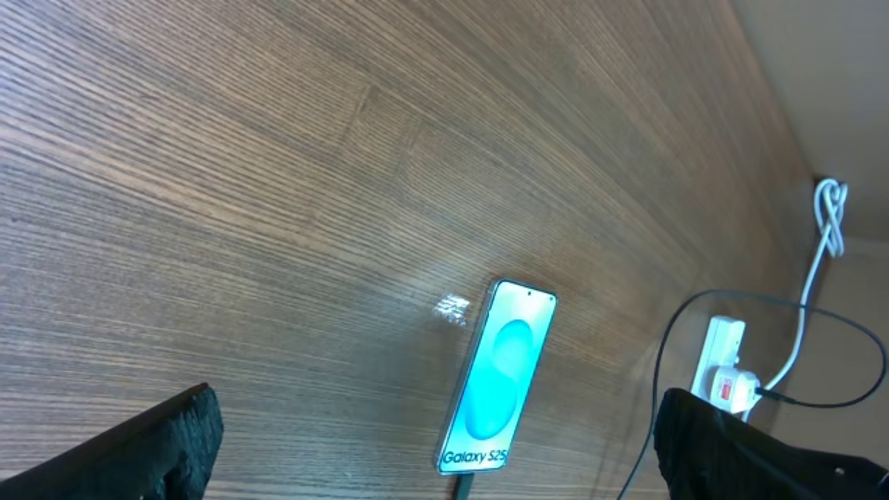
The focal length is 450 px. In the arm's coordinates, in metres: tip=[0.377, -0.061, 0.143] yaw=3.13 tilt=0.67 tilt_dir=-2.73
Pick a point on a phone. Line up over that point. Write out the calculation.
Phone: pixel (517, 318)
Spot straight below the gripper: (253, 267)
Offset right in the picture ≈ 0.178 m
Offset up in the picture ≈ -0.060 m
Picture right, in the arm's axes = (cos(yaw), sin(yaw)) = (cos(3.13), sin(3.13)) = (-1.000, 0.012)
Picture up, in the arm's axes = (-sin(yaw), cos(yaw)) = (-0.012, -1.000)
Move = offset right × picture right + offset up × picture up = 0.178 × (-1.000, 0.012) + (-0.060) × (-0.012, -1.000) = (-0.177, 0.062) m
Target = tip + move = (0.377, -0.061) + (-0.177, 0.062) = (0.200, 0.001) m
Distance to move = √((-0.177)² + 0.062²) = 0.188 m
Lined up to begin with (within 0.02 m)? 0.188 ≥ 0.02, so no
